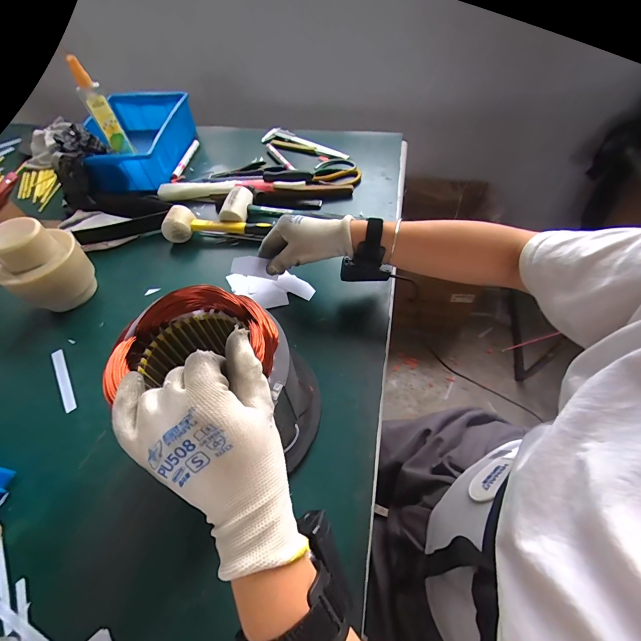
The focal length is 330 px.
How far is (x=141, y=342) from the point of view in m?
0.294

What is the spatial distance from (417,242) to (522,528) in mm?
303

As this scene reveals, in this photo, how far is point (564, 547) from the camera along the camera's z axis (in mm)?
219

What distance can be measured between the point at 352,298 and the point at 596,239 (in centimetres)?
29.5

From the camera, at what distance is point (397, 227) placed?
0.416 metres

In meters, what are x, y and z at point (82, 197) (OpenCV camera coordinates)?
(-0.489, -0.252, 0.672)

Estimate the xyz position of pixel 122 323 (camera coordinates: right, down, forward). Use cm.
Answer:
(-30.5, 0.4, 50.6)

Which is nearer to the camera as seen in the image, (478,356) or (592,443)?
(592,443)

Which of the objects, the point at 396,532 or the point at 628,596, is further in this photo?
the point at 396,532

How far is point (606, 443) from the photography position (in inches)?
8.93

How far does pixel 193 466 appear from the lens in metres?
0.199

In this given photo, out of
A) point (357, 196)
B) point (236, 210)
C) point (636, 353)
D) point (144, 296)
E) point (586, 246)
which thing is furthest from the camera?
point (357, 196)

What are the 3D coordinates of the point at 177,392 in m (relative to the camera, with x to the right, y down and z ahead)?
(-0.092, 0.046, 0.210)

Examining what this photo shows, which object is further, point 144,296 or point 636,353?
point 144,296

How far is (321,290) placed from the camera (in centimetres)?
52.7

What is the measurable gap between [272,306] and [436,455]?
347mm

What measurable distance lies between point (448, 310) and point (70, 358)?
4.351 ft

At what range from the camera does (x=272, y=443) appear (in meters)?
0.221

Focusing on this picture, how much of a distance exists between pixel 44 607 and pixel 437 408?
3.694 feet

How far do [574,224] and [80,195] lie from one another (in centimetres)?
160.1

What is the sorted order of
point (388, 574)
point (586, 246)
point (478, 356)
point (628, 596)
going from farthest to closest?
point (478, 356), point (388, 574), point (586, 246), point (628, 596)

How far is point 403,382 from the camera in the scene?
1.262 metres

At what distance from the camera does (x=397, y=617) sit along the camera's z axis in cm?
41.0
